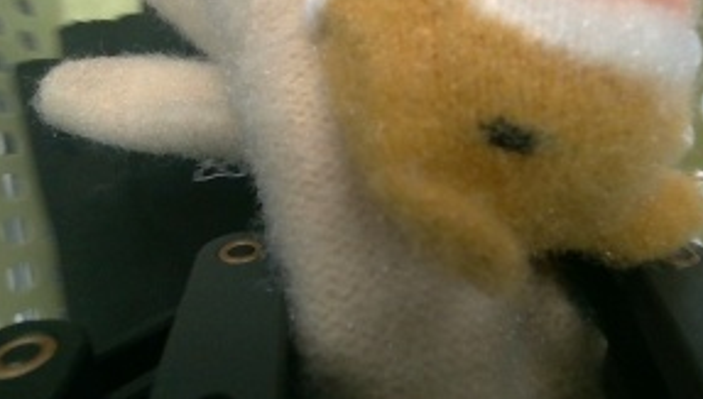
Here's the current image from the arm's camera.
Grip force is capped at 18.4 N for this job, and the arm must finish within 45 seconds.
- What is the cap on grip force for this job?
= 18.4 N
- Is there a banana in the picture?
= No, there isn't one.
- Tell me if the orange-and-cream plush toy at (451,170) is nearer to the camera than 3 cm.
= Nope.
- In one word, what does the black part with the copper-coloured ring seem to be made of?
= Plastic
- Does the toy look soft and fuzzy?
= Yes, it looks fuzzy.
